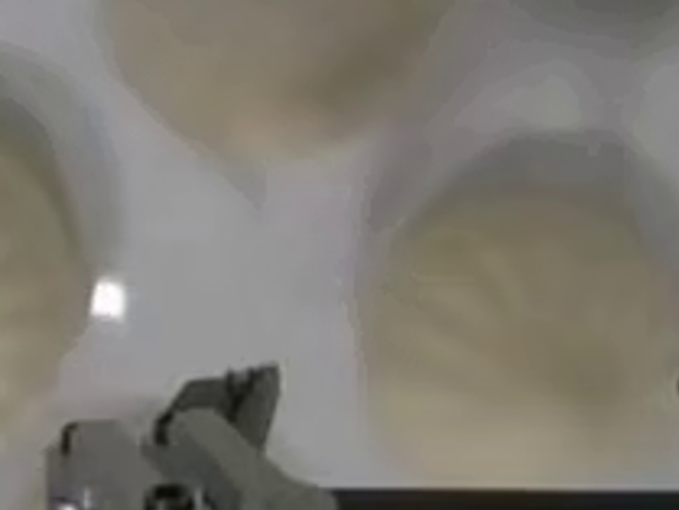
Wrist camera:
the point at column 420, row 69 distance to camera = 261 mm
measured distance the point at column 43, row 306 to the point at column 105, row 24 = 69 mm
the point at column 674, row 466 distance to camera = 281 mm
